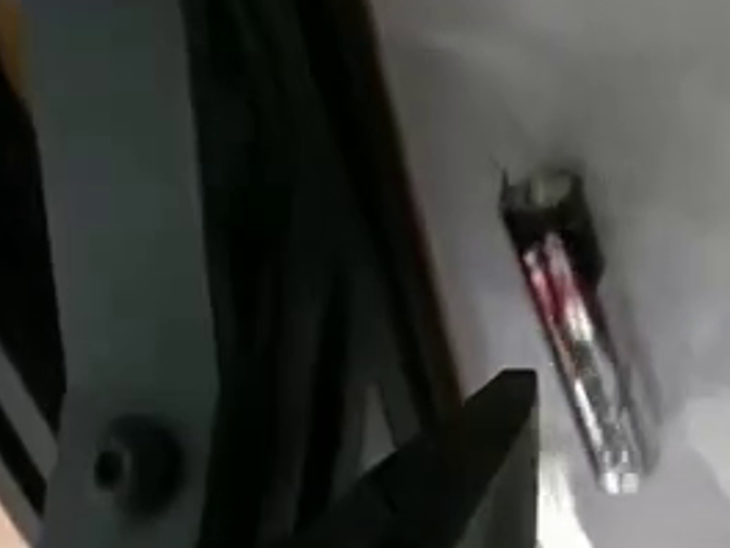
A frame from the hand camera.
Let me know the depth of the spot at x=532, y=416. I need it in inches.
3.6
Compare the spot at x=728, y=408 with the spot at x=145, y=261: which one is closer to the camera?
spot at x=145, y=261
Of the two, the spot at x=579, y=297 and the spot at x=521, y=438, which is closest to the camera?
spot at x=521, y=438
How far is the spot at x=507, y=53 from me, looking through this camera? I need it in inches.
4.0
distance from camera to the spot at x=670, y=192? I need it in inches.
4.1
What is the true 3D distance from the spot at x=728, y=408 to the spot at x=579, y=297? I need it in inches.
1.1
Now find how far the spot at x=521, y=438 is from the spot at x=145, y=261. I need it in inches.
1.5
